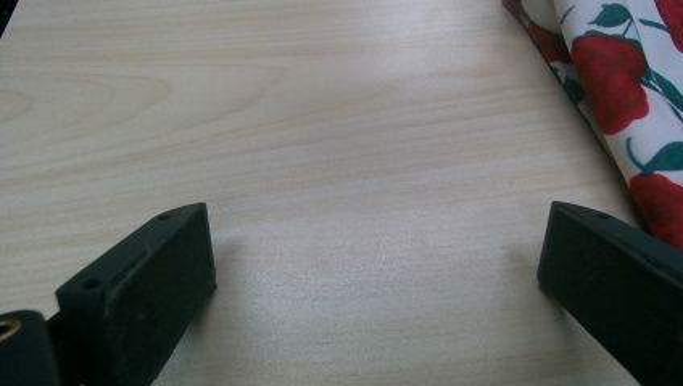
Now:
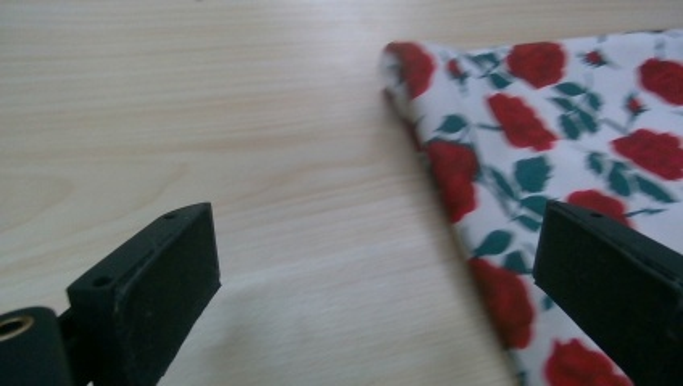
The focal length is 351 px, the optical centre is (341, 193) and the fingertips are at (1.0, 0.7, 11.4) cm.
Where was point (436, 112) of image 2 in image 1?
[588, 3]
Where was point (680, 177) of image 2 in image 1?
out of view
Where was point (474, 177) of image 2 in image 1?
[642, 79]
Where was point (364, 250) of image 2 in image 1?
[489, 165]
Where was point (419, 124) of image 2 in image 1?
[566, 17]
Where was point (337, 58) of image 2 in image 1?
out of view
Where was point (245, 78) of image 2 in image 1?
out of view
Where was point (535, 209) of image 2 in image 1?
out of view
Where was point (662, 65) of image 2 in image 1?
out of view
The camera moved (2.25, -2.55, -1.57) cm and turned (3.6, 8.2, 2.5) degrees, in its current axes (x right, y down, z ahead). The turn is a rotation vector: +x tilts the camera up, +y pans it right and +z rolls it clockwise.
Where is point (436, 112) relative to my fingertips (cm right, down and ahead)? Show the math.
In image 1: (588, 3)
Lens distortion: small
Without the rotation = (588, 3) rotated by (-3.6, -8.2, -2.5) degrees = (507, 36)
Shift in y = 36 - 112 = -76 px
Pixels from centre = 36 - 193 = -157 px
Depth = (focal length * move down - pixels from centre * move ahead) / shift = (351 * (-2.55) - (-157) * (-1.57)) / (-76) = (-895.05 - 246.49) / (-76) = -1141.54 / (-76) = 15.0 cm
Right of the camera = (x - centre x) * depth / focal length = (436 - 341) * 15.0 / 351 = 4.1 cm
Down from the camera = (y - centre y) * depth / focal length = (112 - 193) * 15.0 / 351 = -3.5 cm
From the fingertips = (right, down, depth) - fingertips = (4.1, -3.5, 15.0) - (1.0, 0.7, 11.4) = (3.1, -4.2, 3.6) cm
Between the fingers? no
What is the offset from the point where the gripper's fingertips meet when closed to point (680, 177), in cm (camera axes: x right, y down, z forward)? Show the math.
In image 1: out of view, so can't triangulate
Estimated depth ~ 16.5 cm
Right of the camera ~ 16.1 cm
Down from the camera ~ -0.7 cm
From the fingertips = (right, down, depth) - fingertips = (16.1, -0.7, 16.5) - (1.0, 0.7, 11.4) = (15.1, -1.4, 5.1) cm
Between the fingers? no
